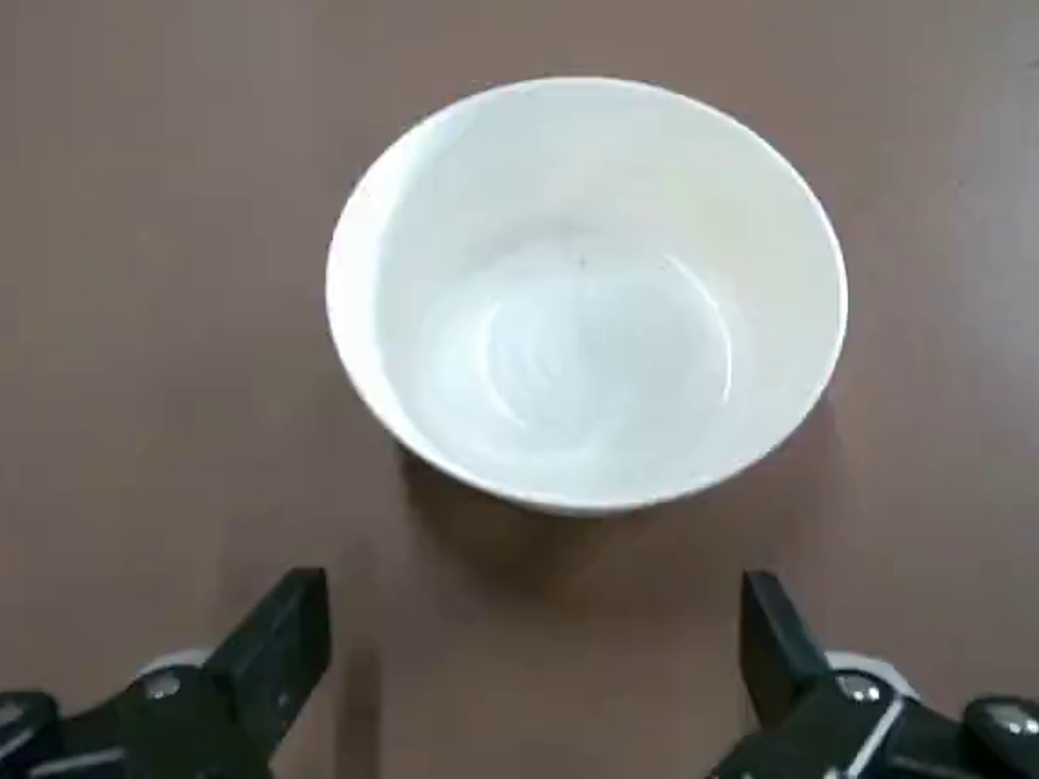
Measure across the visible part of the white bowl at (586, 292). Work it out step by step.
Real size ≈ 11.5 cm
Edges: (326, 295), (845, 295)
Size in the image = 845 - 326 = 519 px
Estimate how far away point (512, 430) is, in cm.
18.0
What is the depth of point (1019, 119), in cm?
24.9
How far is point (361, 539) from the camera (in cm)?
17.5
